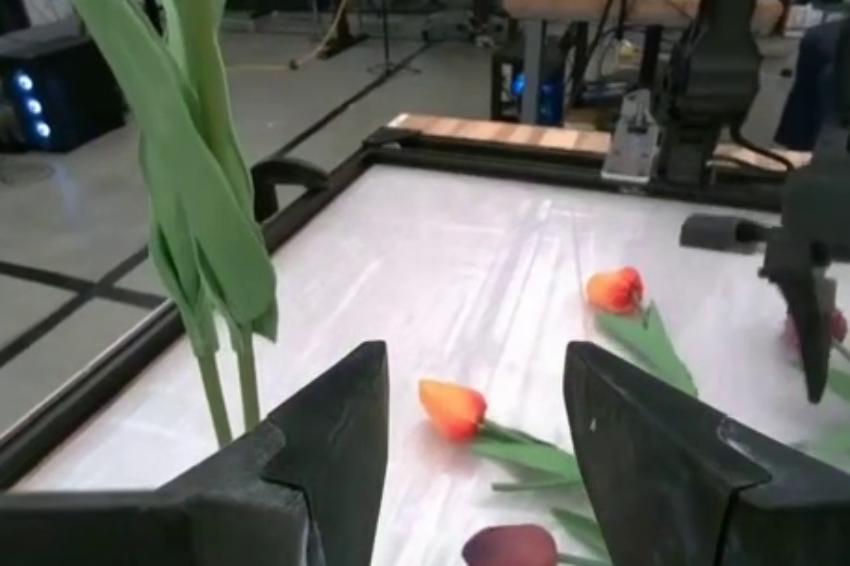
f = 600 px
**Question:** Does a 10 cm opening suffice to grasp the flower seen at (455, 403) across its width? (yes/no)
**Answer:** Yes

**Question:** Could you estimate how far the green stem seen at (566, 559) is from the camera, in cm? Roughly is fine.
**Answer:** Estimated at 31 cm.

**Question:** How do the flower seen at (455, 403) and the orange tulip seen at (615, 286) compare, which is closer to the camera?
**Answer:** The flower, I think.

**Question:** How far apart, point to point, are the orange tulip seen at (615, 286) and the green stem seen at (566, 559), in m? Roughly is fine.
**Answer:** It's about 0.23 m.

